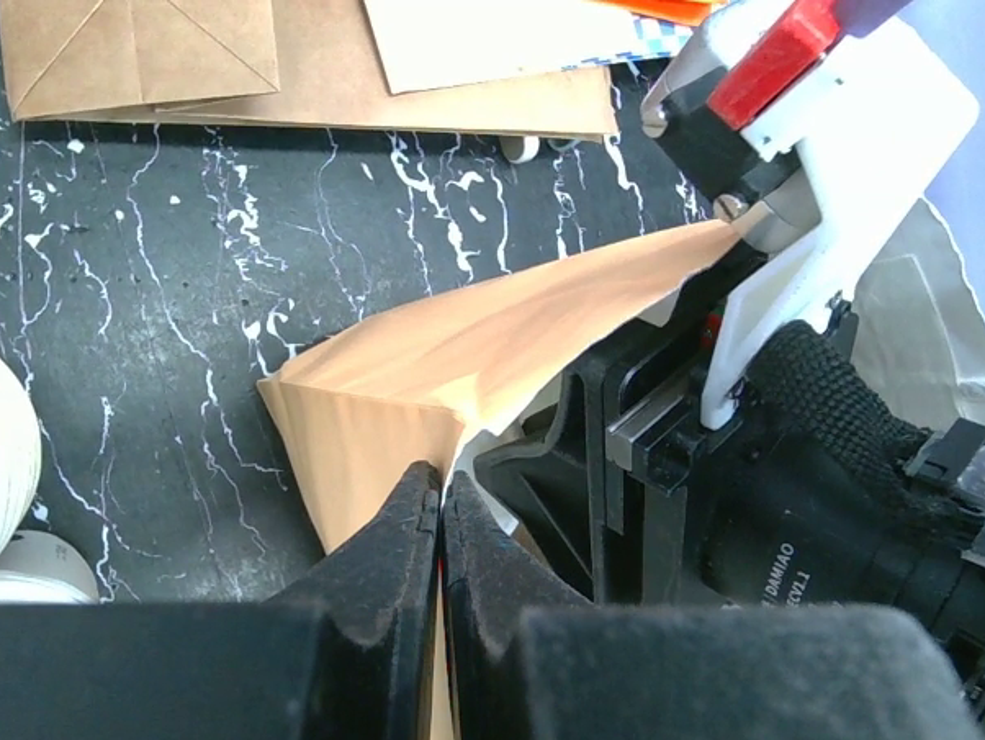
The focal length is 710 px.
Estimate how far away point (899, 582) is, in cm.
13.4
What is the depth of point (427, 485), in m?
0.13
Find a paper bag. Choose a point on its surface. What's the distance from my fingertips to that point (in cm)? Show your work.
Where the fingertips would meet: at (439, 484), depth ≈ 14.9 cm
Paper bag: at (94, 53), depth ≈ 29.9 cm
Forward = object depth - fingertip depth = 29.9 - 14.9 = 15.0 cm
Right of the fingertips ≈ -15.0 cm
Down from the fingertips ≈ -16.6 cm
Straight-line distance = √(forward² + right² + down²) = √(15.0² + (-15.0)² + (-16.6)²) = 26.9 cm
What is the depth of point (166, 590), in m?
0.35
